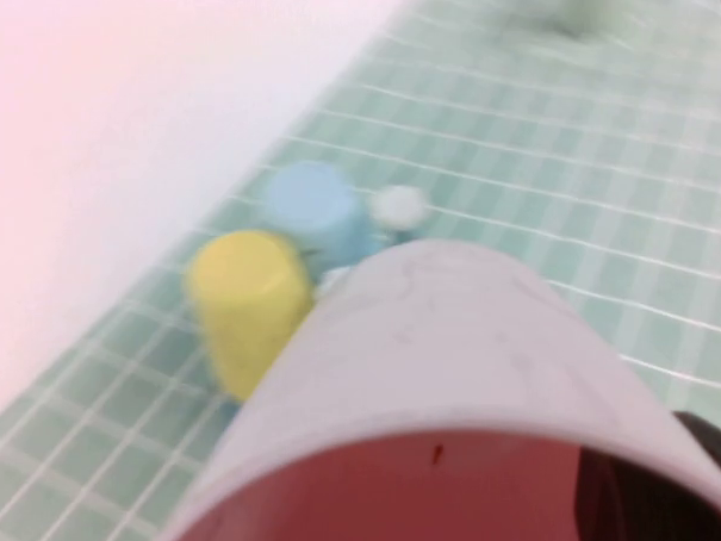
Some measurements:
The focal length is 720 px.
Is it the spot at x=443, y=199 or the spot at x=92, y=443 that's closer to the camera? The spot at x=92, y=443.
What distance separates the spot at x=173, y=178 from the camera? 21.1 in.
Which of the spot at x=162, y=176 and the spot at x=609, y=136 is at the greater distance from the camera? The spot at x=609, y=136.
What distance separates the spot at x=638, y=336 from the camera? 19.2 in.
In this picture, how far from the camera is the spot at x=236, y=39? 20.9 in.
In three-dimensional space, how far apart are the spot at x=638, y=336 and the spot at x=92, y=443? 14.4 in.
